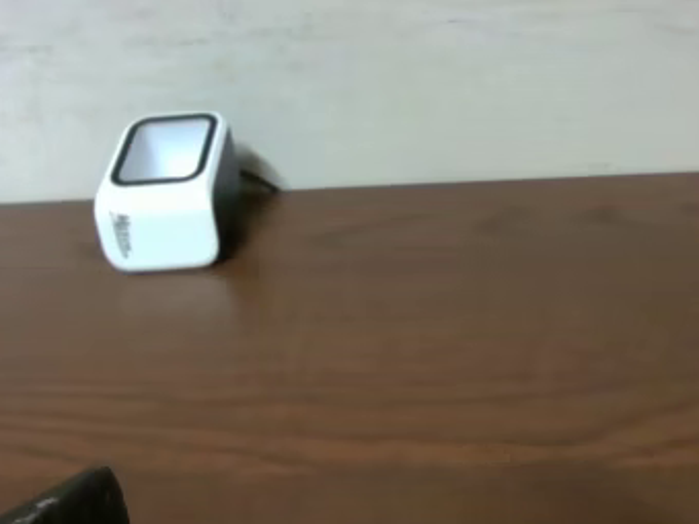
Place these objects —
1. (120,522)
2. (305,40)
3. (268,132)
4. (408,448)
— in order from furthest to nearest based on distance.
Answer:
(268,132), (305,40), (408,448), (120,522)

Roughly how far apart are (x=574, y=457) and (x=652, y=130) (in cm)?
36.0

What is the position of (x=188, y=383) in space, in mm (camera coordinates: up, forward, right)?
(-71, 403, -91)

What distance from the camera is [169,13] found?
1.903 feet

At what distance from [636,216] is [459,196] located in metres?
0.153

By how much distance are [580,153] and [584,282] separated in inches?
7.27

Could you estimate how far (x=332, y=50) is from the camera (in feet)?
1.871

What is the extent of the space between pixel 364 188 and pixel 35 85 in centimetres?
29.9

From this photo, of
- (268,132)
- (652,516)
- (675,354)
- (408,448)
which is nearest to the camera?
(652,516)

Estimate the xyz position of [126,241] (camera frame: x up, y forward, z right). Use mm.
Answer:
(15, 519, -160)

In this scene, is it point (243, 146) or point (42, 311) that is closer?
point (42, 311)

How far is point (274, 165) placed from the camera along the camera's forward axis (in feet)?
2.071

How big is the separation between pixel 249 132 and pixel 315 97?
7.0 cm

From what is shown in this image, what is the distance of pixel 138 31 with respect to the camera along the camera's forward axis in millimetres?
591

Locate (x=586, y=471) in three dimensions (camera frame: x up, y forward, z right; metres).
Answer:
(-0.097, 0.294, 0.110)

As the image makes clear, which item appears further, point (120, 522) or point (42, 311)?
point (42, 311)

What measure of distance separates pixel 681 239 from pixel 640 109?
14.1 centimetres

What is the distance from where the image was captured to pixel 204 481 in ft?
1.091

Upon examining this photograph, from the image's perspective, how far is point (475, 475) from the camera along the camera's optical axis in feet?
1.000

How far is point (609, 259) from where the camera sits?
0.453 metres

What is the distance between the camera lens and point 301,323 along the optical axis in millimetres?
443

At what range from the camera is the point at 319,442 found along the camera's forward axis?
0.343 meters
